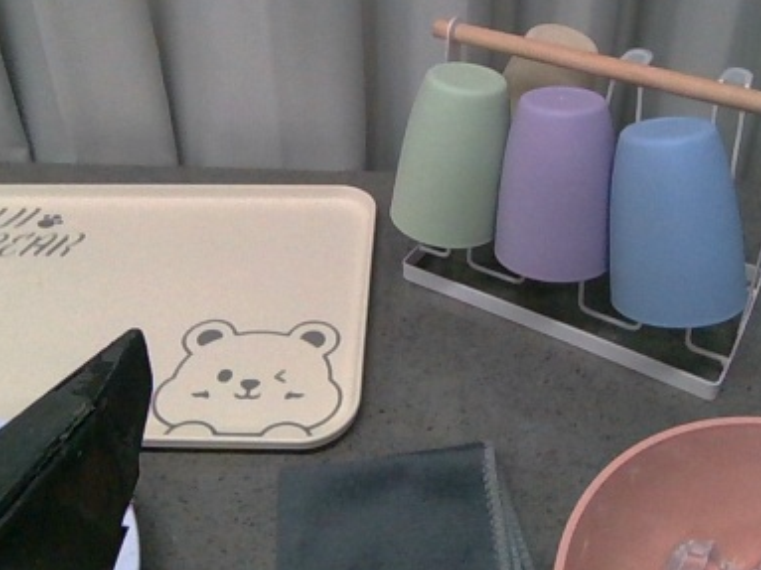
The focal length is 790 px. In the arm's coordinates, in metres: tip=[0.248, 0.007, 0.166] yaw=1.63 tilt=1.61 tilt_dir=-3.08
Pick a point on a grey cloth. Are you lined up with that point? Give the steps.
Grey cloth: at (394, 549)
Spot straight below the gripper: below the image
Error right in the image ≈ -0.018 m
Error up in the image ≈ 0.172 m
Image right, in the arm's axes = (cos(yaw), sin(yaw)) = (cos(1.63), sin(1.63)) = (-0.059, 0.998)
Image up, in the arm's axes = (-sin(yaw), cos(yaw)) = (-0.998, -0.059)
Move = error right * image right + error up * image up = -0.018 * (-0.059, 0.998) + 0.172 * (-0.998, -0.059) = (-0.171, -0.028) m
New position = tip + move = (0.248, 0.007) + (-0.171, -0.028) = (0.077, -0.021) m
Length of the move = sqrt((-0.171)^2 + (-0.028)^2) = 0.173 m
Lined up (within 0.02 m)? 0.173 >= 0.02, so no
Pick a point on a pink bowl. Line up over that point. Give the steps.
Pink bowl: at (690, 529)
Spot straight below the gripper: below the image
Error right in the image ≈ 0.113 m
Error up in the image ≈ 0.155 m
Image right, in the arm's axes = (cos(yaw), sin(yaw)) = (cos(1.63), sin(1.63)) = (-0.059, 0.998)
Image up, in the arm's axes = (-sin(yaw), cos(yaw)) = (-0.998, -0.059)
Move = error right * image right + error up * image up = 0.113 * (-0.059, 0.998) + 0.155 * (-0.998, -0.059) = (-0.161, 0.104) m
New position = tip + move = (0.248, 0.007) + (-0.161, 0.104) = (0.087, 0.111) m
Length of the move = sqrt((-0.161)^2 + 0.104^2) = 0.192 m
Already lined up (within 0.02 m)? 0.192 >= 0.02, so no
